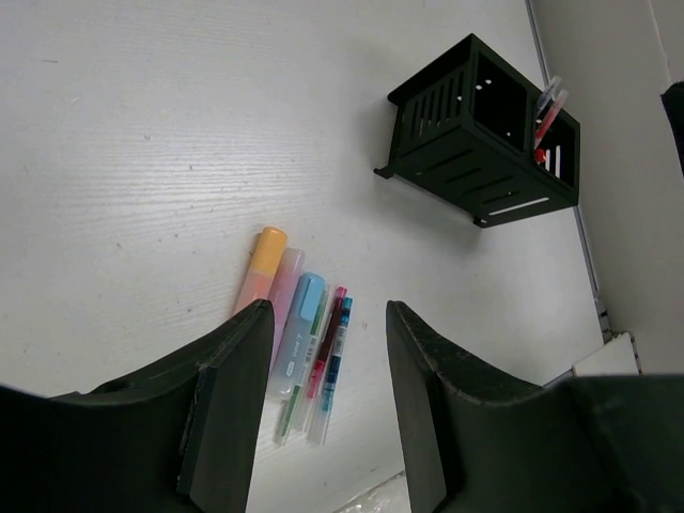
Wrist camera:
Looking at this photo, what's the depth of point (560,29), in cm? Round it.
72cm
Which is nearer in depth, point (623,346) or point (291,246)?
Point (291,246)
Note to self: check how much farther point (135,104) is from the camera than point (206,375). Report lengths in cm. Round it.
26cm
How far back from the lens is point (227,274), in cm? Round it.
36cm
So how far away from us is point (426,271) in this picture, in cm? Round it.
49cm
